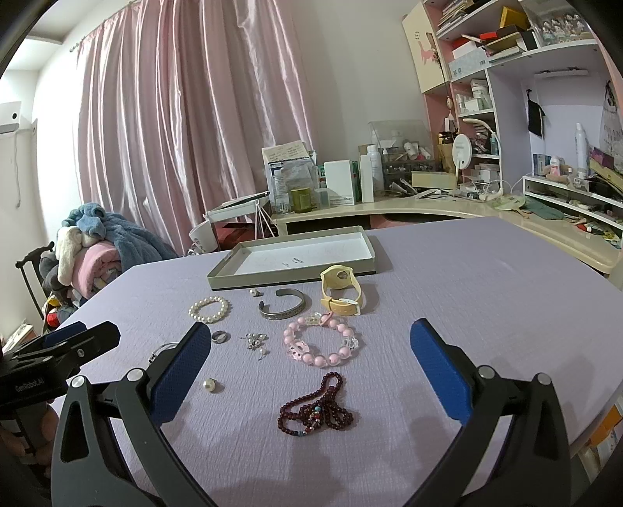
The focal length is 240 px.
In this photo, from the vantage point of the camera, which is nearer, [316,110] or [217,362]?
[217,362]

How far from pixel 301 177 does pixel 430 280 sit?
0.738 meters

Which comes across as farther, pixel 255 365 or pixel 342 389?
pixel 255 365

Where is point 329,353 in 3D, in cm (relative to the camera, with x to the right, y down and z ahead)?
(1.9, 10.3, 23.1)

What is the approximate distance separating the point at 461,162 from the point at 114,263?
1.667 m

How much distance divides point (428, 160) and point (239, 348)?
122.9 cm

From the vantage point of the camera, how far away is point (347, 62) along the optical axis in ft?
3.305

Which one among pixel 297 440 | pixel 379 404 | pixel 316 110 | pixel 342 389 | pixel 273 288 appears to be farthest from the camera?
pixel 316 110

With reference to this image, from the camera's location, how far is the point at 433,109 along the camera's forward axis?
1.080 meters

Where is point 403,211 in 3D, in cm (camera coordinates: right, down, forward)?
(33.3, -15.1, 80.9)

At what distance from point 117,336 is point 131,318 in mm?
311

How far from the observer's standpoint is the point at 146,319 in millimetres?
341

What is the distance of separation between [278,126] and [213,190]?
1.588 feet

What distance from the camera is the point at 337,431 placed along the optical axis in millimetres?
149

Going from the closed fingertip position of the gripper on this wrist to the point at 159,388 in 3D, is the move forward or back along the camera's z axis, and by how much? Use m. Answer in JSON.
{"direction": "back", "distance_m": 0.071}

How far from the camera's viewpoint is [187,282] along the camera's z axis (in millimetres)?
467

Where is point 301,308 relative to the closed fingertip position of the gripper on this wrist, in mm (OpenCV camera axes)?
(-13, 37, 187)

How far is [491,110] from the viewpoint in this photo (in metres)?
0.618

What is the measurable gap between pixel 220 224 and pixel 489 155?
1282 millimetres

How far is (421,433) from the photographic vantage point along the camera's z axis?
129 millimetres

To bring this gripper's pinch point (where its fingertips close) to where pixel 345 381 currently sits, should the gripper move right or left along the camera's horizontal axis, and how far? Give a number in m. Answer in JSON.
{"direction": "right", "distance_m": 0.030}

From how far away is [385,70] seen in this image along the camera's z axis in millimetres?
1018

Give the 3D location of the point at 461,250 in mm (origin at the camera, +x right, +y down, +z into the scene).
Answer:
(286, -7, 395)

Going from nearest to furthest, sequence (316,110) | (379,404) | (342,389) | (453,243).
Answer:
1. (379,404)
2. (342,389)
3. (453,243)
4. (316,110)

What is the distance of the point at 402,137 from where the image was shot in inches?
44.05

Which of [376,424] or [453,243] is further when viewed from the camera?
[453,243]

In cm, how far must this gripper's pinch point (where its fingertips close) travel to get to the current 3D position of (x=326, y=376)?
10.9
